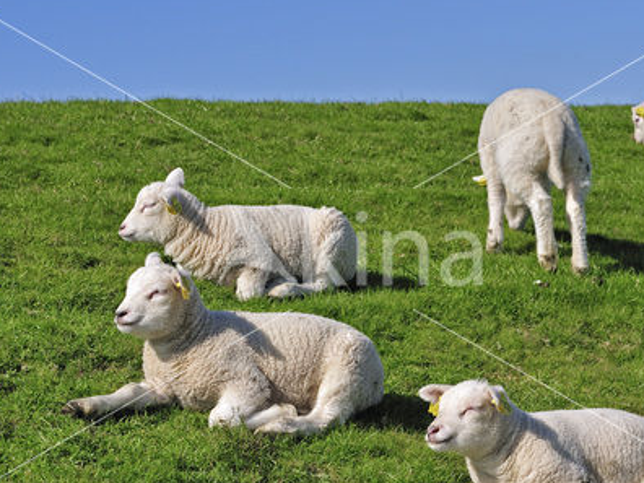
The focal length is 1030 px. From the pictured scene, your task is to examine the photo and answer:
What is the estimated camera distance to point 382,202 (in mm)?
16201

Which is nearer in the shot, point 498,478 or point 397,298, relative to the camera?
point 498,478

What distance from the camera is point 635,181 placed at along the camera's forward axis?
18.7m

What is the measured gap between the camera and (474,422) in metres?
6.98

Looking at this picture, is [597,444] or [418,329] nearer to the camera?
[597,444]

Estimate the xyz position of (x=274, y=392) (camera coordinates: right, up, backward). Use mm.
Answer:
(-393, -1242, -8453)

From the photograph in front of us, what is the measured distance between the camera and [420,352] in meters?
10.6

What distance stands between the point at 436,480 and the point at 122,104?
1595 centimetres

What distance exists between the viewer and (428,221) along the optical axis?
15.7m

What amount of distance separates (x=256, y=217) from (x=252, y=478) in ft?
16.7

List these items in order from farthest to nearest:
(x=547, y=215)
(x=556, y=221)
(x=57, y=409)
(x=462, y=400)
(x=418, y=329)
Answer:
1. (x=556, y=221)
2. (x=547, y=215)
3. (x=418, y=329)
4. (x=57, y=409)
5. (x=462, y=400)

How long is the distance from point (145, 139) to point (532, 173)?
343 inches

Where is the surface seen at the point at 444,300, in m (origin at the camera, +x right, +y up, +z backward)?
(1.45, -0.69, -12.11)

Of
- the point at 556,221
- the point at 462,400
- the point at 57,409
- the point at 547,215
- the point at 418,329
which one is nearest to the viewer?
the point at 462,400

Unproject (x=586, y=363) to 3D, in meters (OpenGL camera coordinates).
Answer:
(2.84, -1.31, -10.97)

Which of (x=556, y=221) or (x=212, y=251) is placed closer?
(x=212, y=251)

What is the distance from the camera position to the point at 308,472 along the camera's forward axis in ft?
25.6

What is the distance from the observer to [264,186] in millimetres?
17481

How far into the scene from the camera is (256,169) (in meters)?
18.5

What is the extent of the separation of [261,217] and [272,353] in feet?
13.2

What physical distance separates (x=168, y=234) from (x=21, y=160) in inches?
259

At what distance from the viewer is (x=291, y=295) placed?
1167 centimetres

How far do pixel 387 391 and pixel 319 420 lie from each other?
146 cm
